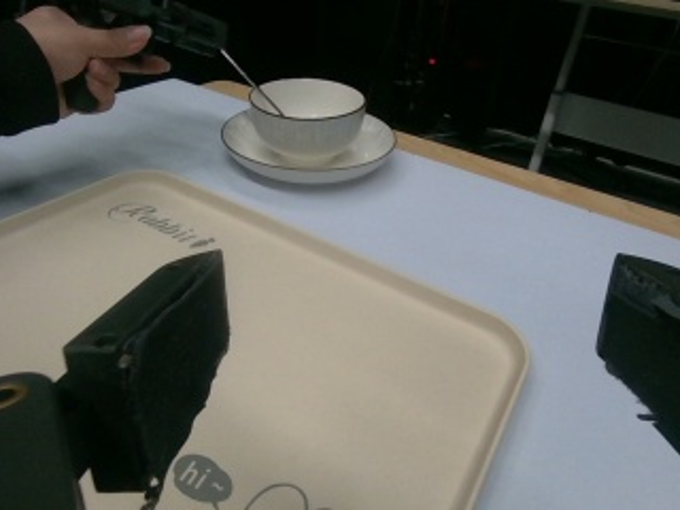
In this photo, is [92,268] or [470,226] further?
[470,226]

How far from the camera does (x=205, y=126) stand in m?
0.562

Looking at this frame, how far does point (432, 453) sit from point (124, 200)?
13.04 inches

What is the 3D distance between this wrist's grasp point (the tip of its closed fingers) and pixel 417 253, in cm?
27.1

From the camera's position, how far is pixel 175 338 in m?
0.073

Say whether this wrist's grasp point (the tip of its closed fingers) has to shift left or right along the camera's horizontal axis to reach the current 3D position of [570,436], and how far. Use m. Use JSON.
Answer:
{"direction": "right", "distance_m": 0.112}

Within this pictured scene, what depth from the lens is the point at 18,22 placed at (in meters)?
0.356

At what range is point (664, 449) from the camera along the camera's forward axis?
0.242m

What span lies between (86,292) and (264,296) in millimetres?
119

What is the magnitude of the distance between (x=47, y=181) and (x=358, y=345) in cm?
34.0

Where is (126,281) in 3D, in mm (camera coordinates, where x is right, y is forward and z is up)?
(-148, 331, -19)

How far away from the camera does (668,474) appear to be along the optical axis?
23.0cm

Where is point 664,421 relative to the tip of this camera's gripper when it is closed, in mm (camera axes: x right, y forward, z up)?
(41, -35, -22)

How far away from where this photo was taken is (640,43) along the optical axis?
1552 mm

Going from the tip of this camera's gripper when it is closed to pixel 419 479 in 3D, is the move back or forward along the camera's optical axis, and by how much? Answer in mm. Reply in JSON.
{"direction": "forward", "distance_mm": 112}

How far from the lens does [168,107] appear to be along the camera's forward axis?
0.604 meters

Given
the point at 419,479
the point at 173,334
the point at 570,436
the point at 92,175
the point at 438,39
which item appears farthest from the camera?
the point at 438,39

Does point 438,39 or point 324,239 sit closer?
point 324,239

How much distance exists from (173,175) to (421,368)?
292mm

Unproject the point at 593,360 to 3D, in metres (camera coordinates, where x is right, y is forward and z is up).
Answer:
(0.166, 0.292, -0.069)

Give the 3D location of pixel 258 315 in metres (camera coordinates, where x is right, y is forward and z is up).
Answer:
(-0.054, 0.310, -0.040)

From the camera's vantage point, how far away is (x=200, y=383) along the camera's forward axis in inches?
3.19

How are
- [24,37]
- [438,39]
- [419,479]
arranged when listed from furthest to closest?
[438,39] > [24,37] > [419,479]

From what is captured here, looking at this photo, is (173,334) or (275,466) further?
(275,466)

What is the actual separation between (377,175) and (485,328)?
231mm

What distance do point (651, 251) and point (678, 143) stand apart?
1431 mm

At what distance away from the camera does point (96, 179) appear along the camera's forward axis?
0.446 metres
